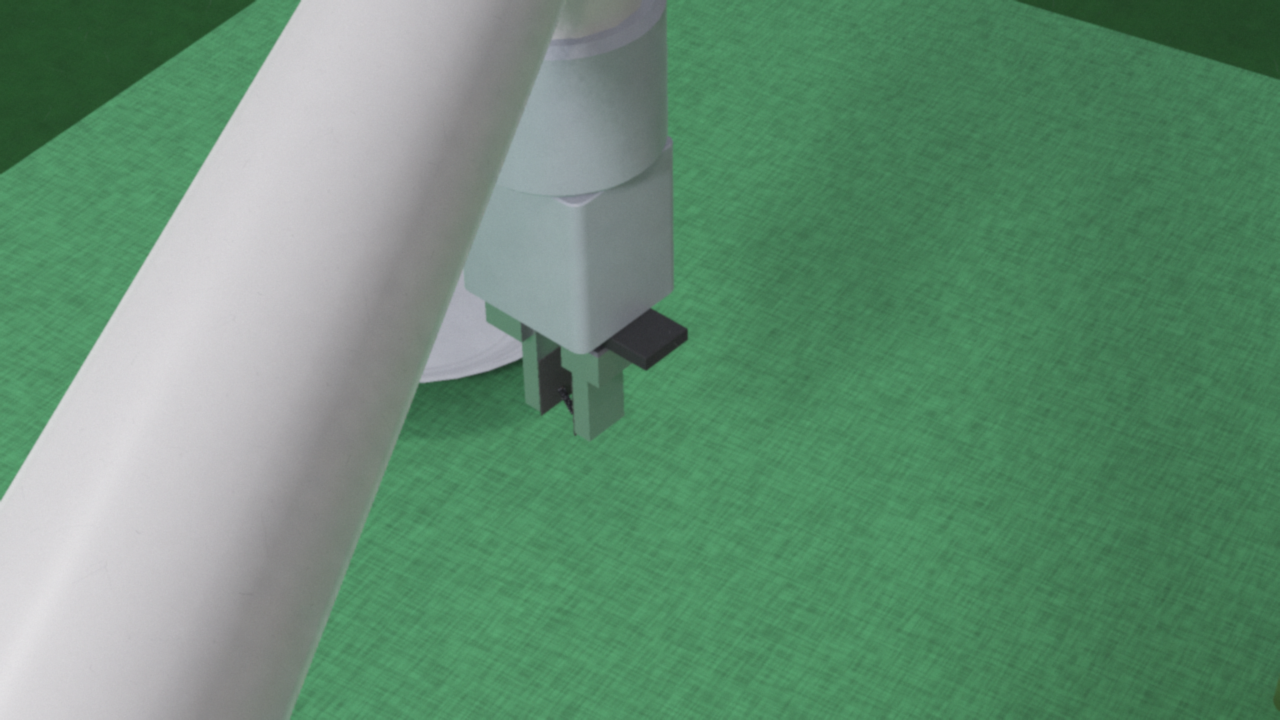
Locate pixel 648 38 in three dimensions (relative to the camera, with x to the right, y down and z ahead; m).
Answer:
(0.003, -0.098, 0.732)

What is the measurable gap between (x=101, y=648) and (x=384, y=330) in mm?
108

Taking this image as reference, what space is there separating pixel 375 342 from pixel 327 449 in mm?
33

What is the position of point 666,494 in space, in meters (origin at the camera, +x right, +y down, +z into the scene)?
(0.012, 0.059, 1.050)

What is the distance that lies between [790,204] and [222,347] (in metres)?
0.846

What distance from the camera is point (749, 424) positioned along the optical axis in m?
1.089

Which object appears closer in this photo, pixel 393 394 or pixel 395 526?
pixel 393 394

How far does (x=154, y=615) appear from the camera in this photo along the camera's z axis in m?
0.346

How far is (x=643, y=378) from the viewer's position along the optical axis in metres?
1.113

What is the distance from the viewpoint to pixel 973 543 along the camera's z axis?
103.0 cm

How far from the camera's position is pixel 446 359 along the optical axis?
111.5 centimetres

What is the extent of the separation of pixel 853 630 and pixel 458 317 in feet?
0.874

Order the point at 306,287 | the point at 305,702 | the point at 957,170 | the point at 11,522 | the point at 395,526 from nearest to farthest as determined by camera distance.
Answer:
the point at 11,522
the point at 306,287
the point at 305,702
the point at 395,526
the point at 957,170

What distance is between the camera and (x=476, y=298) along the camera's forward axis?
3.780 ft

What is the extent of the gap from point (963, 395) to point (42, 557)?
2.605ft

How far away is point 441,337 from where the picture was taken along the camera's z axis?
112.8 cm

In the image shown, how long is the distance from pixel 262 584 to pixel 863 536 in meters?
0.684

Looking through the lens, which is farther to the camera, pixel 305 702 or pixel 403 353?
pixel 305 702

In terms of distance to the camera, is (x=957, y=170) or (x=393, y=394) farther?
(x=957, y=170)

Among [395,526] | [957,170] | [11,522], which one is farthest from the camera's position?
[957,170]

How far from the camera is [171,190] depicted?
48.22 inches

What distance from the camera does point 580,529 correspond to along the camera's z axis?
103.1 cm

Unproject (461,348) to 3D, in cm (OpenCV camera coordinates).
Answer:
(-8.3, -0.5, 112.1)
